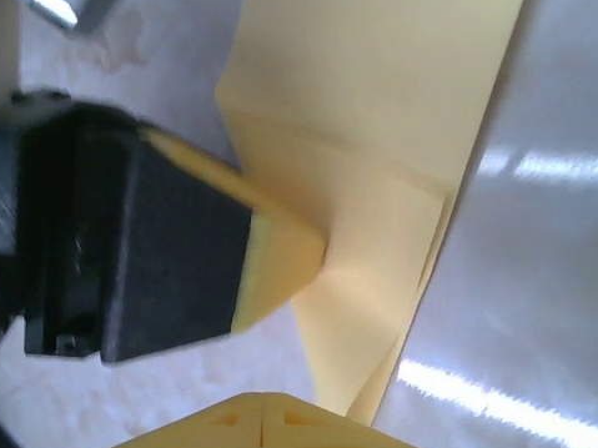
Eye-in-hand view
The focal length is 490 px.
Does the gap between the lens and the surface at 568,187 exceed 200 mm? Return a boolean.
False
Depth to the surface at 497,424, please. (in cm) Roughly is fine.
13 cm.
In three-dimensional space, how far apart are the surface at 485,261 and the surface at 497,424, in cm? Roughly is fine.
4 cm.
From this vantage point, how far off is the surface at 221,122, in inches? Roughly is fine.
7 in.
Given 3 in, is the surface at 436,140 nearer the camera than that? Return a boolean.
False
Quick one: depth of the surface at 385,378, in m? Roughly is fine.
0.15 m.
